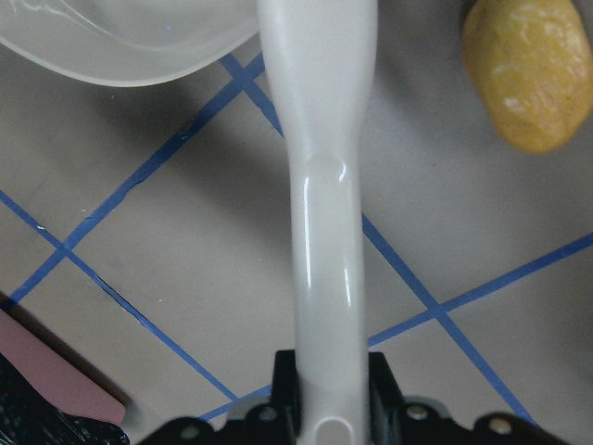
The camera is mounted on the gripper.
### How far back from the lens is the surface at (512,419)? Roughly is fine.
10 cm

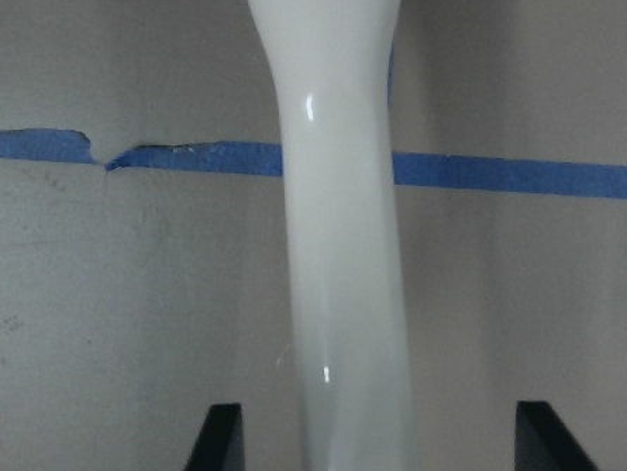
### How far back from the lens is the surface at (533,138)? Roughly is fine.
19 cm

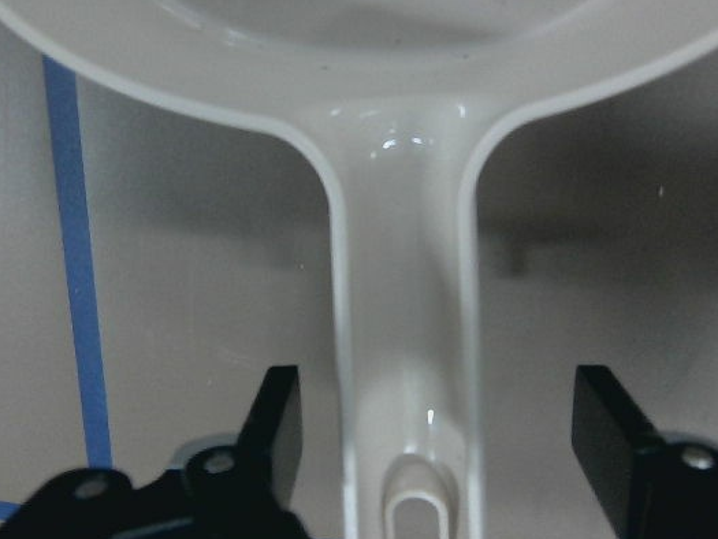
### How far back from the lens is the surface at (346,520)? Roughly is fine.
16 cm

